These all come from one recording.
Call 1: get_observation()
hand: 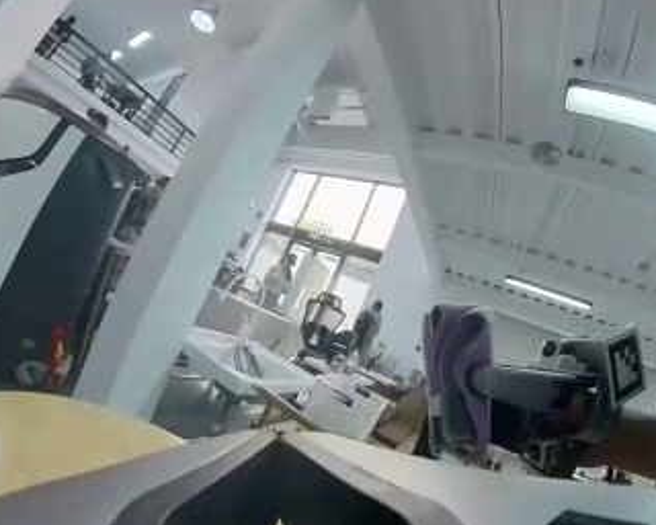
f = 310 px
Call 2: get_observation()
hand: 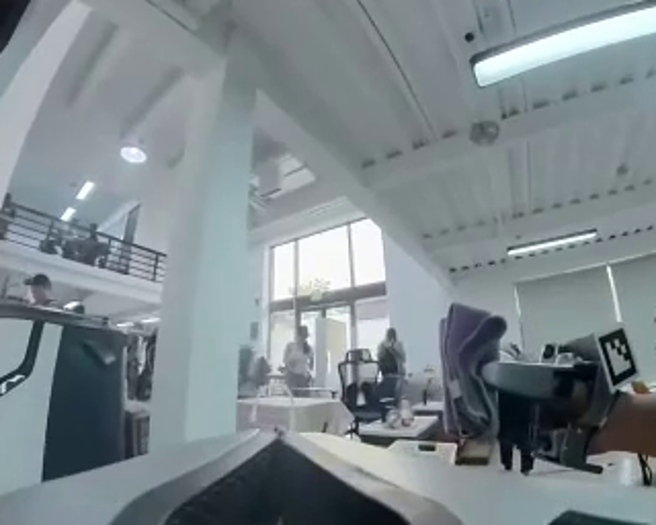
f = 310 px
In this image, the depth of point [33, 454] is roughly 0.64 m.
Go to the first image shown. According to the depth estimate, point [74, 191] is 0.85 m from the camera.
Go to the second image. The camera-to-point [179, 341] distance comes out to 0.89 m.
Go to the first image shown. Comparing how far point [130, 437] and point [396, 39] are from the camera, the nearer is point [130, 437].
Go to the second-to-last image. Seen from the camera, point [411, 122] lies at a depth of 2.21 m.
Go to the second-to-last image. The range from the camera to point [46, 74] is 3.05 m.
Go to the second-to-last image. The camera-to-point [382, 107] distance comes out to 2.08 m.
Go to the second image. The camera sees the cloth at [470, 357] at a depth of 0.29 m.
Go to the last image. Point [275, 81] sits 1.62 m from the camera.
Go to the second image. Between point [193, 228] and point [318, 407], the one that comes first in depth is point [193, 228].
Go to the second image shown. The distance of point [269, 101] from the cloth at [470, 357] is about 1.71 m.
